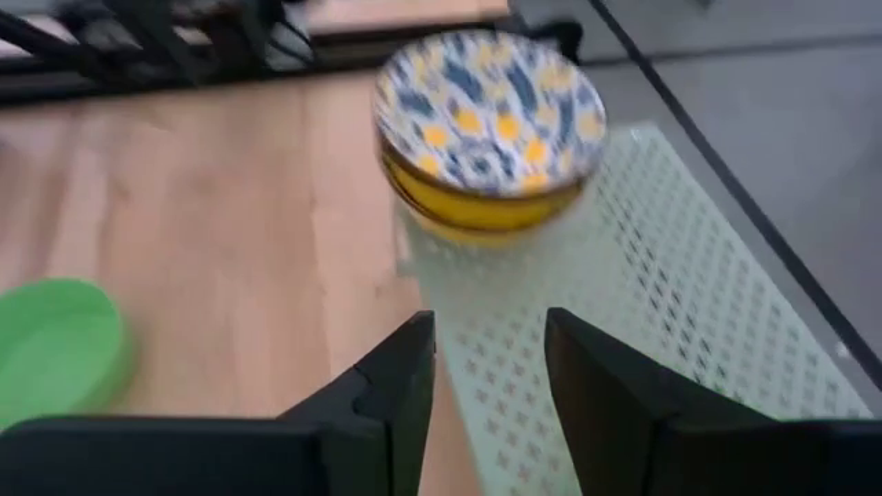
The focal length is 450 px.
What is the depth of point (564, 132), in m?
0.22
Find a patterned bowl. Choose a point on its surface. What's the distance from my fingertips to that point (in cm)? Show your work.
Where the fingertips would meet: pixel (486, 326), depth ≈ 10.9 cm
Patterned bowl: pixel (491, 116), depth ≈ 23.3 cm
Ahead = object depth − fingertip depth = 23.3 − 10.9 = 12.4 cm
Right of the fingertips ≈ 1.4 cm
Down from the fingertips ≈ -8.8 cm
Straight-line distance = √(ahead² + right² + down²) = √(12.4² + 1.4² + (-8.8)²) = 15.3 cm
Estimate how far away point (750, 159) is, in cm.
172.9
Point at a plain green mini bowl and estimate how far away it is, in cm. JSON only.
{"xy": [65, 343], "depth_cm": 36.3}
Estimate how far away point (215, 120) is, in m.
0.52
